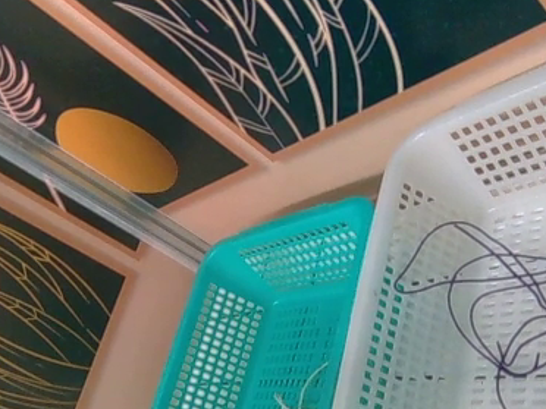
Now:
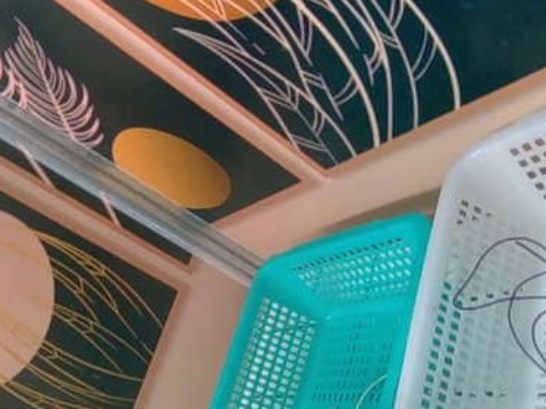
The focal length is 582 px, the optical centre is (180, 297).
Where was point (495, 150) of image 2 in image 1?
[436, 133]
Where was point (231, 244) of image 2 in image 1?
[179, 229]
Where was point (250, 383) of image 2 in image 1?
[196, 370]
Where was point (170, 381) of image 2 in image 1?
[118, 370]
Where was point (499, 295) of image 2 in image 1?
[440, 279]
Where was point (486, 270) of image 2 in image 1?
[427, 254]
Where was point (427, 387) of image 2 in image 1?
[368, 372]
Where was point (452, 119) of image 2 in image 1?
[396, 103]
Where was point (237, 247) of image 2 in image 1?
[185, 232]
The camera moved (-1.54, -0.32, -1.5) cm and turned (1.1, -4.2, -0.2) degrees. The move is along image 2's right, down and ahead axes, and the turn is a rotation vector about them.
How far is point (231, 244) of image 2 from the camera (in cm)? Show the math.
In image 1: (179, 229)
Lens distortion: small
Without the rotation = (179, 229) rotated by (-1.1, 4.2, 0.2) degrees = (222, 240)
Parallax in x = 222 − 231 = -9 px, too small to triangulate
Estimated depth ≈ 93.9 cm
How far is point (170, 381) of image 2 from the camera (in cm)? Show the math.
In image 1: (118, 370)
Lens distortion: small
Without the rotation = (118, 370) rotated by (-1.1, 4.2, 0.2) degrees = (161, 381)
Parallax in x = 161 − 170 = -9 px, too small to triangulate
Estimated depth ≈ 88.2 cm
